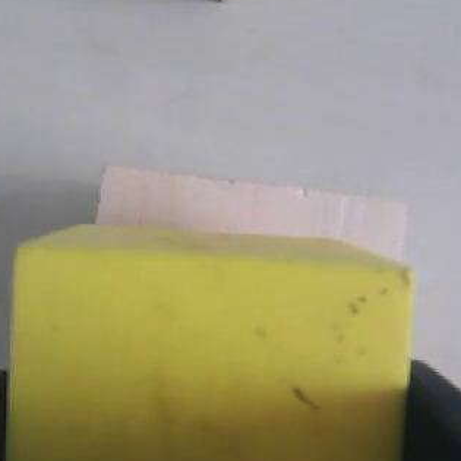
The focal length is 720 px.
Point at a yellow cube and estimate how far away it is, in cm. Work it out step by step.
Pixel: (211, 382)
Endpoints: (8, 410), (402, 426)
Size in the image = sqrt((402 - 8)^2 + (426 - 410)^2) = 394 px
True size ≈ 5.4 cm
Distance from the camera = focal length * true size / size in the image = 720 * 5.4 / 394 = 9.9 cm
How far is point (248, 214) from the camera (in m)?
0.183
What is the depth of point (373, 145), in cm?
26.1
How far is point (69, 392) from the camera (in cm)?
9.8
